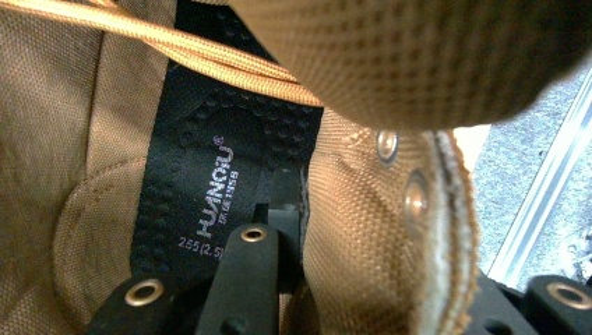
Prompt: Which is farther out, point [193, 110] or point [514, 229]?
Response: Point [514, 229] is further.

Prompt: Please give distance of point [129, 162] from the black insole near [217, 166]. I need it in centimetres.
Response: 3.6 centimeters or so.

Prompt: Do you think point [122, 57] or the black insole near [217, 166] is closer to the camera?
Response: Point [122, 57] is nearer.

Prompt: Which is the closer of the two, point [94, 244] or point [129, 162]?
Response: Point [94, 244] is in front.

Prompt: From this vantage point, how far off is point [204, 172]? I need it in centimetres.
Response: Looks like 13.7 centimeters.

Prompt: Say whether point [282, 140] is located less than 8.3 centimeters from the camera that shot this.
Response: No.

